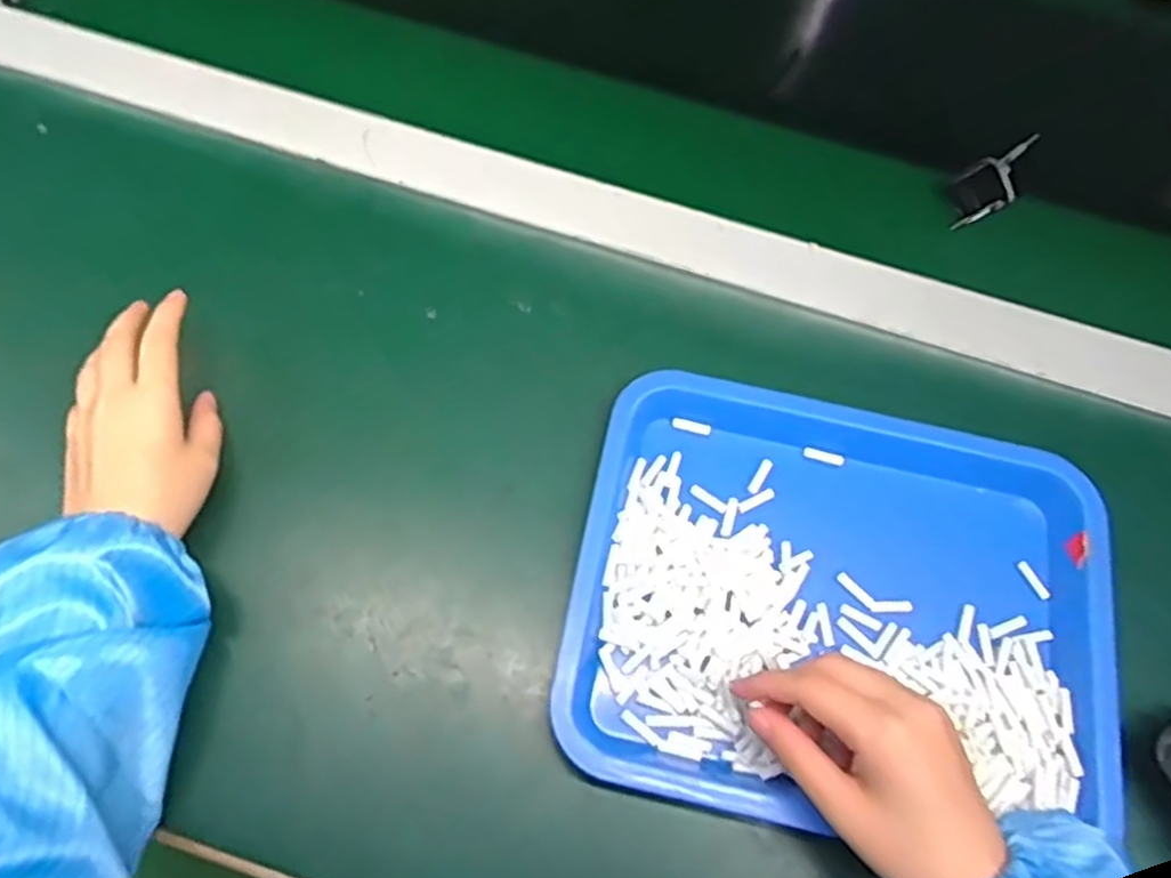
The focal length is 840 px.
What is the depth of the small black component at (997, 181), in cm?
59.3
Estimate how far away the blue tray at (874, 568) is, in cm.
46.0
